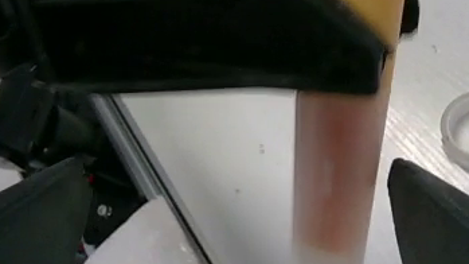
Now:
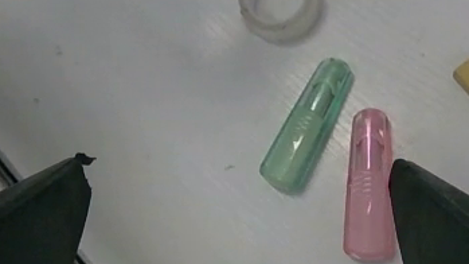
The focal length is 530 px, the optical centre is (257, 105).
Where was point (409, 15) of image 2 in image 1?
out of view
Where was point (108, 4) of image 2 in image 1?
hidden
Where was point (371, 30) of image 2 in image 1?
out of view
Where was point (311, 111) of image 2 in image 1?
out of view
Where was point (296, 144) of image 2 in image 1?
out of view
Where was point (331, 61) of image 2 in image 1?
out of view
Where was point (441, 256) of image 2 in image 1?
on the gripper
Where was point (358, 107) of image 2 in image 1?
out of view
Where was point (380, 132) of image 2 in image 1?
out of view
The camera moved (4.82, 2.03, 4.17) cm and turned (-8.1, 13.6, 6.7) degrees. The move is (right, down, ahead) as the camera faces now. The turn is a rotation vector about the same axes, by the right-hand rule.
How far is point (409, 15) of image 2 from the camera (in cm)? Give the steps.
In image 1: out of view, so can't triangulate
Depth by eye ≈ 32.0 cm
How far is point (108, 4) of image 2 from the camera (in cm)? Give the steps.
In image 1: hidden, so can't triangulate
Depth by eye ≈ 38.8 cm
